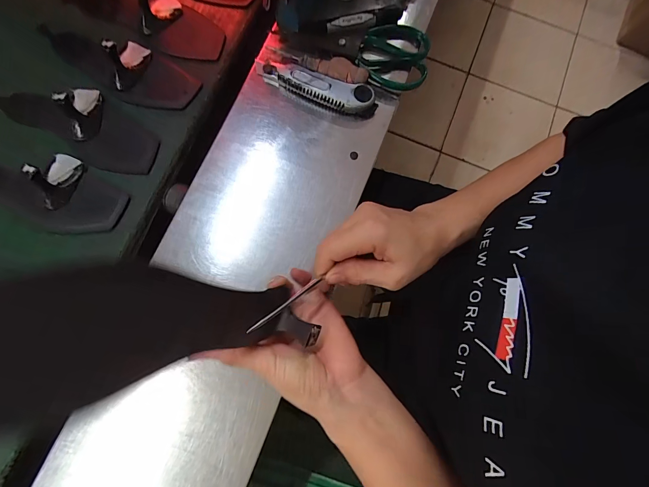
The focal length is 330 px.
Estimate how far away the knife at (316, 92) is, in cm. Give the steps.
Opposite edges: (257, 71), (377, 105)
Actual size parallel to the image plane ≈ 16.7 cm
Size in pixels = √((377 - 257)² + (105 - 71)²) = 125 px
Depth = focal length · actual size / size in pixels = 330 · 16.7 / 125 = 44.1 cm
